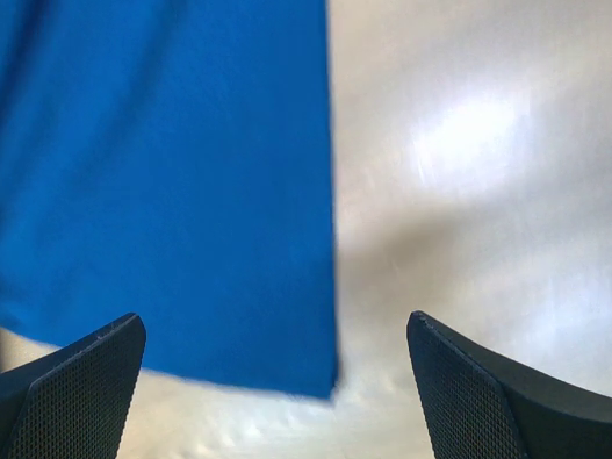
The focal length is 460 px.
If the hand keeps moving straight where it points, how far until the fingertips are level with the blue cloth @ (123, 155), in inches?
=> 5.8
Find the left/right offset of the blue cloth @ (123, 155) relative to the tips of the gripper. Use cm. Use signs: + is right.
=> -9.5
